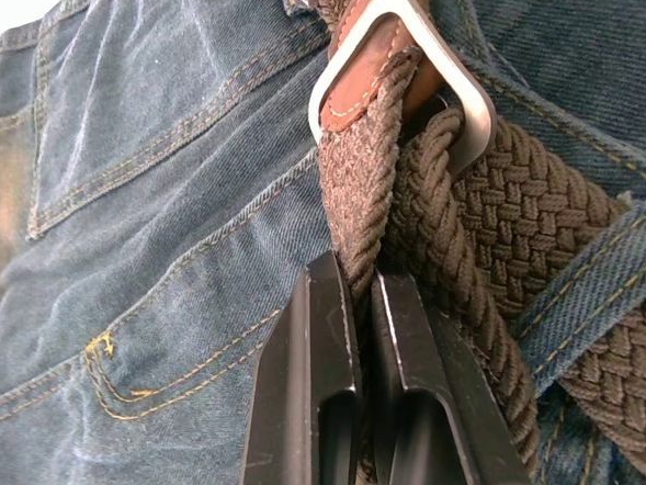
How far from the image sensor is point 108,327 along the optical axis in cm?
16.3

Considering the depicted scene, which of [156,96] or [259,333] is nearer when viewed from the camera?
[259,333]

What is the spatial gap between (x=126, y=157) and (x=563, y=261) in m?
0.177

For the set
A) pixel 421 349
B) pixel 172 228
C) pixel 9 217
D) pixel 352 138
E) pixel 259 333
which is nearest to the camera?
pixel 421 349

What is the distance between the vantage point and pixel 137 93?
0.197 m

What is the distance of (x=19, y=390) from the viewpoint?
0.621 ft

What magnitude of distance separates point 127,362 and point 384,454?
0.390ft

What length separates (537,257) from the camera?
0.257 ft

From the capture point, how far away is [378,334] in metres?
0.069

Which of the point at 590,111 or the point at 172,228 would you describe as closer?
the point at 590,111

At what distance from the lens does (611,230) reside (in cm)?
7.4

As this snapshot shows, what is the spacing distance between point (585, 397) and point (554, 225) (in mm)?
30

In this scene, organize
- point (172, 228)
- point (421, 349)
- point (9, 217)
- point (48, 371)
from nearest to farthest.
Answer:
point (421, 349) < point (172, 228) < point (48, 371) < point (9, 217)

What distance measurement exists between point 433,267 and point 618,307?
0.097 feet

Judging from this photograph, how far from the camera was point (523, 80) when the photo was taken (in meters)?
0.100

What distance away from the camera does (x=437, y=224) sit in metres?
0.079

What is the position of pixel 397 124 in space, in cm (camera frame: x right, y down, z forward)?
(1.4, -2.2, 8.2)

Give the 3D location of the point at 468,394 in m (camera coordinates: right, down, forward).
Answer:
(0.020, 0.021, 0.061)

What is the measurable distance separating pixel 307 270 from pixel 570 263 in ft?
0.152

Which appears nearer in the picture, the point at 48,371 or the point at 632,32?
the point at 632,32

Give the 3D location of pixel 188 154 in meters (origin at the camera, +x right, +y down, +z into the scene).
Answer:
(-0.051, -0.034, 0.164)

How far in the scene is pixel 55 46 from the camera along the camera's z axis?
10.13 inches
